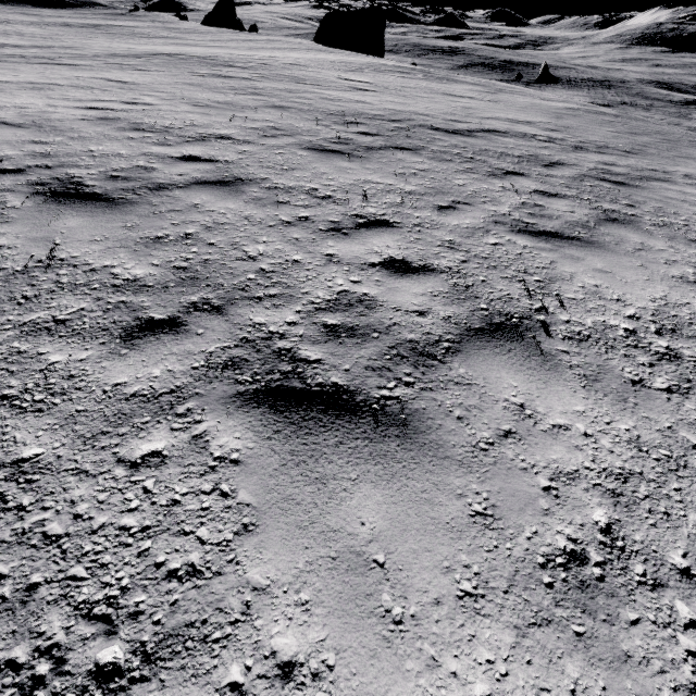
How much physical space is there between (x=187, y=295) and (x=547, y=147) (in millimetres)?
9966

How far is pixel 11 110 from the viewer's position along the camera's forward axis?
6.75m

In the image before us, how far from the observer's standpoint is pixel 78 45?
1144 inches

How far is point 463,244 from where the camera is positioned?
4.09 m

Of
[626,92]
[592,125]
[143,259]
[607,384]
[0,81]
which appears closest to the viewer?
[607,384]

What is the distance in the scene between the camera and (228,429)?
78.4 inches

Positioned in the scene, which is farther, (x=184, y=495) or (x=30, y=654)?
(x=184, y=495)

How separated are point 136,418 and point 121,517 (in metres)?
0.57

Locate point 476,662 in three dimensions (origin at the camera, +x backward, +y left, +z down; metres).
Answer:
(-1.33, -0.49, 1.20)

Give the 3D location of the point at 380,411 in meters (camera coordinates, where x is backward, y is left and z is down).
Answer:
(-2.18, -0.20, 0.40)

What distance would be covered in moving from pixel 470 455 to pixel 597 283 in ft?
9.51

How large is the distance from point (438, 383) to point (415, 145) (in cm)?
686

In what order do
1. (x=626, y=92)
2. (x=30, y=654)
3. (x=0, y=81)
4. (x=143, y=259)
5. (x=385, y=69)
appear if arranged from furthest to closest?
(x=626, y=92), (x=385, y=69), (x=0, y=81), (x=143, y=259), (x=30, y=654)

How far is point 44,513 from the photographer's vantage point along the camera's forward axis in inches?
62.2

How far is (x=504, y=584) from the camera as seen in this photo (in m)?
1.53

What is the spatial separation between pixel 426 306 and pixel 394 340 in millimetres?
594

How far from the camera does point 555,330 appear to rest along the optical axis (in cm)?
298

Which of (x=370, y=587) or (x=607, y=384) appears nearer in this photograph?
(x=370, y=587)

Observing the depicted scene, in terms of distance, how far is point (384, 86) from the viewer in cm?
1516

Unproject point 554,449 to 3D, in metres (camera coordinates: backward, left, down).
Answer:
(-2.08, -1.23, 0.61)

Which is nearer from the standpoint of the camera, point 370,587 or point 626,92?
point 370,587

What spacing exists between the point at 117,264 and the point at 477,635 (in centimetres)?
365

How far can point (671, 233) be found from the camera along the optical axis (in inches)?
202
